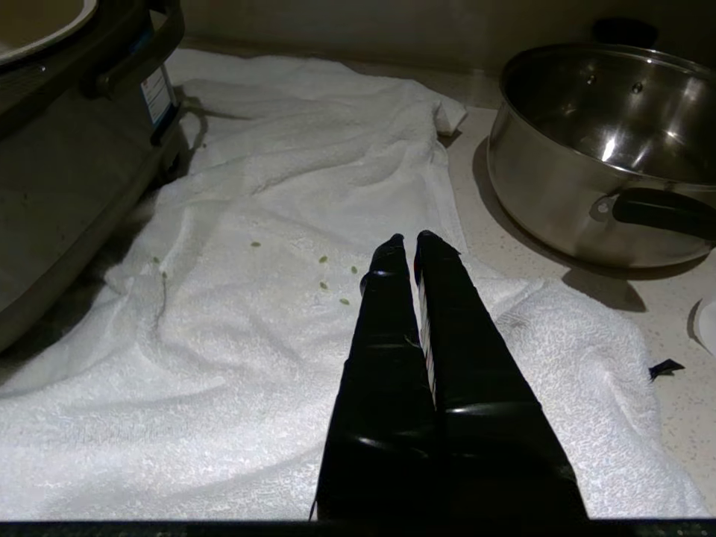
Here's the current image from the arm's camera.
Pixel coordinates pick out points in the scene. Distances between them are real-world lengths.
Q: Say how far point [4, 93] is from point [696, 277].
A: 558 mm.
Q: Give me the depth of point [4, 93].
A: 282 mm.
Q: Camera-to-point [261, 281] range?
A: 395 mm.
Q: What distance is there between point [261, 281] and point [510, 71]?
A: 304 mm.
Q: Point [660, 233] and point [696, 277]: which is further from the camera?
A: Point [696, 277].
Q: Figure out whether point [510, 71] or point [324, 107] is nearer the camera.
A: Point [510, 71].
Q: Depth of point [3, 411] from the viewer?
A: 313 mm.
